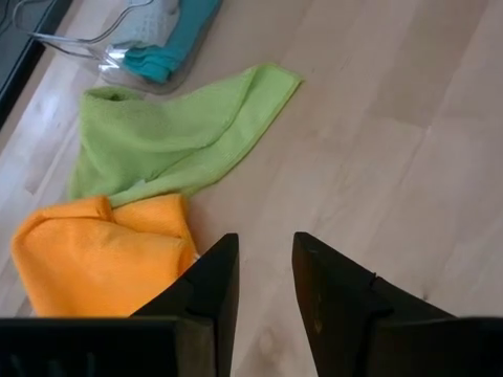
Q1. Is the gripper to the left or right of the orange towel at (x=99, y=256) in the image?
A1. Right

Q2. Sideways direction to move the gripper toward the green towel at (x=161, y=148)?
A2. Left

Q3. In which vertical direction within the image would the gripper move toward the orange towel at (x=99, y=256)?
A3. Down

